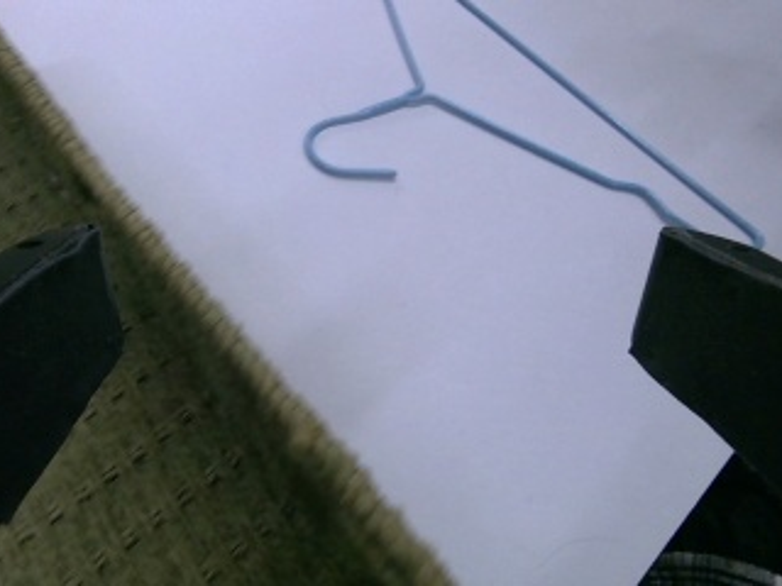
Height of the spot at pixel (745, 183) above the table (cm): 0.0
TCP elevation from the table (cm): 13.0
